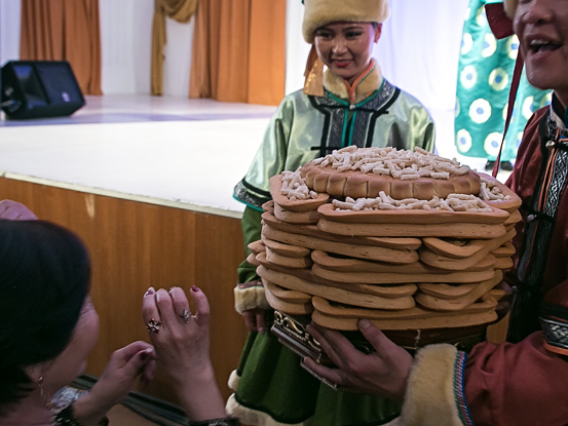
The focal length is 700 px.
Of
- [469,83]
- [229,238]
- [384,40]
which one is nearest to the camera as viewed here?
[229,238]

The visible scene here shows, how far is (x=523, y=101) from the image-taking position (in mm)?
3368

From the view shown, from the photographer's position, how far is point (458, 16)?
5.82m

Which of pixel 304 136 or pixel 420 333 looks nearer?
pixel 420 333

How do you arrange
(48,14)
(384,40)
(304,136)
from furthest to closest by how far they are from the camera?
(48,14) → (384,40) → (304,136)

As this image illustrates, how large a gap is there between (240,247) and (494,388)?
4.92 feet

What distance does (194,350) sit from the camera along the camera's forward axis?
952 mm

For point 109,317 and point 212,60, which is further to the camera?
point 212,60

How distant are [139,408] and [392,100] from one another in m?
1.51

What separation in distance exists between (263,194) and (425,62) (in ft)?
15.8

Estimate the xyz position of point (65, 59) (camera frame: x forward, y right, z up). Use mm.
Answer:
(8254, -2536, 1793)

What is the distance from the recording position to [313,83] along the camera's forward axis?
179 cm

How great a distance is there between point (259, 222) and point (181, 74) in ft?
24.7

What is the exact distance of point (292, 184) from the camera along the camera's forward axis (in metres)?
0.90

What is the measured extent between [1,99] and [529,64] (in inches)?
211

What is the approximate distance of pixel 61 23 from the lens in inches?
321

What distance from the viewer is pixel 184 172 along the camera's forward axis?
9.82 ft

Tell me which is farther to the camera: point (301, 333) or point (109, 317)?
point (109, 317)

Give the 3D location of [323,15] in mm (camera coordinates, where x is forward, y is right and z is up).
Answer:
(1685, 95, 478)

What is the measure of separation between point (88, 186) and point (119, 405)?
2.67 feet

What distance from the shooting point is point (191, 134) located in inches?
184

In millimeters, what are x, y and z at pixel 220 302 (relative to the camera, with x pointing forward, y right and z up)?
(2290, -206, -291)

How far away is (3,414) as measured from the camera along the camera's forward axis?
0.84 m
